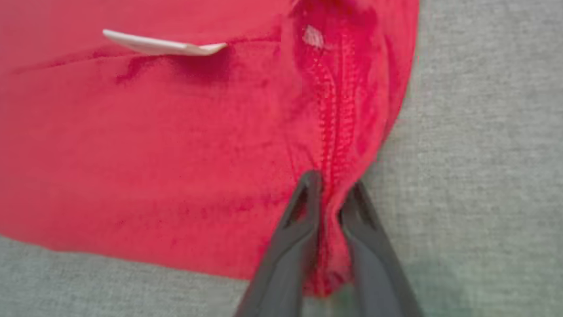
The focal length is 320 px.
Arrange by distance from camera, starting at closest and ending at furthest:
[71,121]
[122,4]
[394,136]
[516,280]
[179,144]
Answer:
[516,280], [394,136], [179,144], [71,121], [122,4]

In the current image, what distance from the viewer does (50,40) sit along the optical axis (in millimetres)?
174

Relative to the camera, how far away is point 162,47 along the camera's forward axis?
132 millimetres

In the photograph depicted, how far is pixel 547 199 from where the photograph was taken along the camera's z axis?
7.5 centimetres

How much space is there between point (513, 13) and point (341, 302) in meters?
0.11

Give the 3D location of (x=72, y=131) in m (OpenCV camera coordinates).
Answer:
(-0.085, -0.011, 0.144)

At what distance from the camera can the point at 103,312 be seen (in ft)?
0.37

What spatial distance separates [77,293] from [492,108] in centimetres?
15.1

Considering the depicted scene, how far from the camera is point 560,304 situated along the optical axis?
66mm

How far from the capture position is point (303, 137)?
4.08 inches

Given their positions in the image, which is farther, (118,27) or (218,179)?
(118,27)

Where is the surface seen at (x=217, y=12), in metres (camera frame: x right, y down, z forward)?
(-0.027, -0.062, 0.141)

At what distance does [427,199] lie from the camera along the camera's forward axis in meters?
0.09

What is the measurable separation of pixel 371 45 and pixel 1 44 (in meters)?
0.20

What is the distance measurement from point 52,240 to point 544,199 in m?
0.17

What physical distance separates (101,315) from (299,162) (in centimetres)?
8.3

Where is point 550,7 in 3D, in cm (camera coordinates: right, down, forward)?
(9.0, -5.1, 9.4)

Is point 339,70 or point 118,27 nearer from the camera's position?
point 339,70

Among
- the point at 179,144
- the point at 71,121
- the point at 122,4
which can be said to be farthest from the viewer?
the point at 122,4

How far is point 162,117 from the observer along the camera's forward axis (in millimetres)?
131

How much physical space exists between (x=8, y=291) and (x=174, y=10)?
13.1 centimetres

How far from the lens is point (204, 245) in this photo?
105mm

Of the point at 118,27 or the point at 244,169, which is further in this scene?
the point at 118,27
